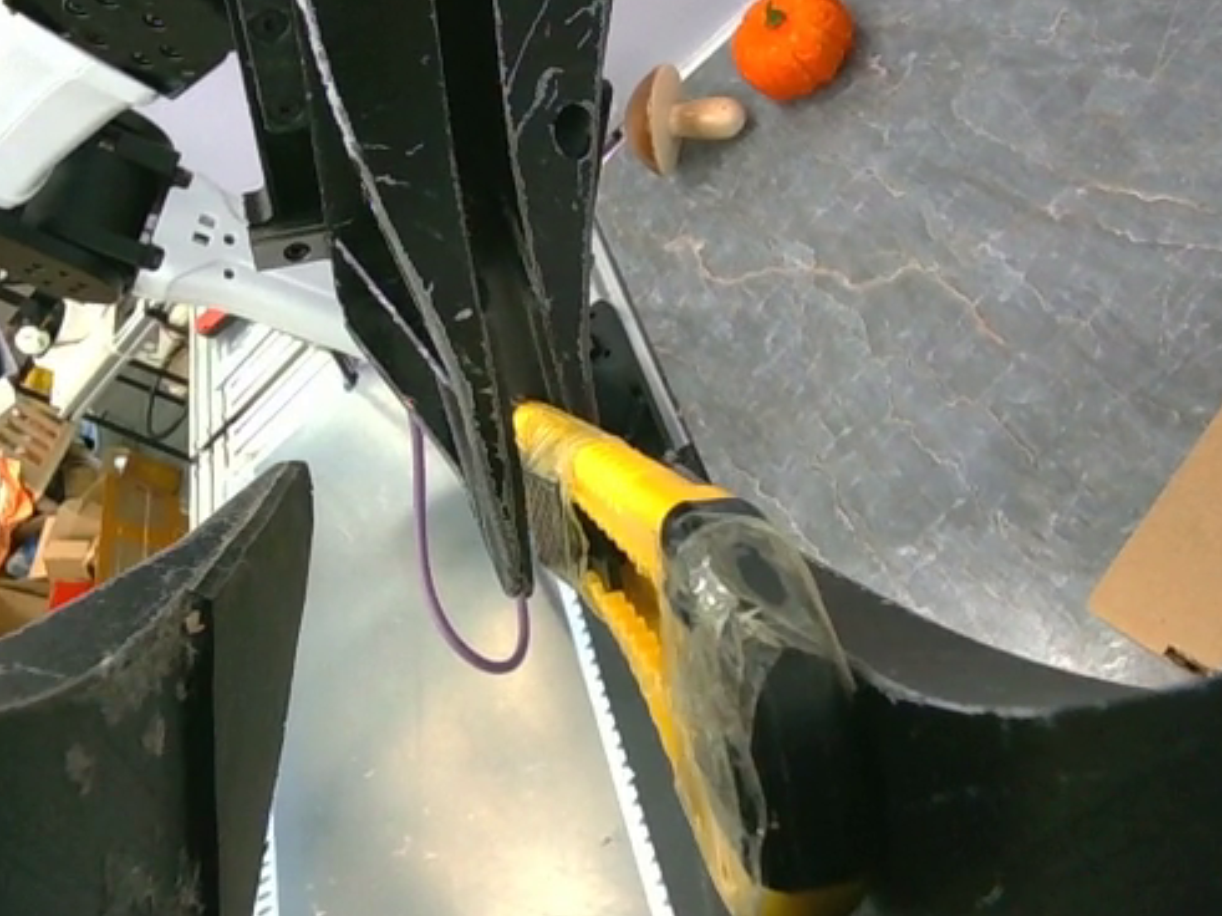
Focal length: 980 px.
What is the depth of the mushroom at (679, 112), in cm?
71.6
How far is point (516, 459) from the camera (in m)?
0.169
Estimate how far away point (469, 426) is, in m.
0.172
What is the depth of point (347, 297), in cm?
21.1
